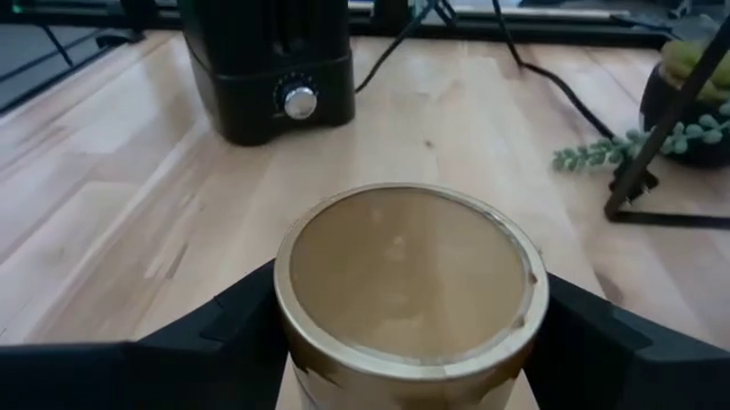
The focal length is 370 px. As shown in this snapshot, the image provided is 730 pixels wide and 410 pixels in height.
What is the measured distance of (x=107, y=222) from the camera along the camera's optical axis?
245 millimetres

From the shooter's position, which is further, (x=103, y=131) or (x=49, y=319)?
(x=103, y=131)

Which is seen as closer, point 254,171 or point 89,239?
point 89,239

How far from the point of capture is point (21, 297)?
202 millimetres

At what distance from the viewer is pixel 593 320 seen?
0.068 meters

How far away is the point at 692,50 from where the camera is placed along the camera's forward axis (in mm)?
278

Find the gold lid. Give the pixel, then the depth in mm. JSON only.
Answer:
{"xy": [405, 273], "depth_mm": 108}

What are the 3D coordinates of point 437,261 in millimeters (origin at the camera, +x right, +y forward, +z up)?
(20, 104, -15)

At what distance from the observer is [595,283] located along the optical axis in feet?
0.698

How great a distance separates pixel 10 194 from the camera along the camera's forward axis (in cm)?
26.5

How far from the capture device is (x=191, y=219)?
0.814 feet

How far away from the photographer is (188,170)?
289 millimetres

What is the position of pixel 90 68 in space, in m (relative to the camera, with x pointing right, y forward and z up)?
(-0.325, 0.431, 0.164)

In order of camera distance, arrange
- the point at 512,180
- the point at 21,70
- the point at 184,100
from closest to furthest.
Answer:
the point at 512,180 < the point at 184,100 < the point at 21,70

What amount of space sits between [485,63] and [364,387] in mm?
469

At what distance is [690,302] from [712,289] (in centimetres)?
2.0

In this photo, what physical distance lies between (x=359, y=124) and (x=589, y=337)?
0.969 ft

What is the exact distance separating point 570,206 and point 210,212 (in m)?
0.253
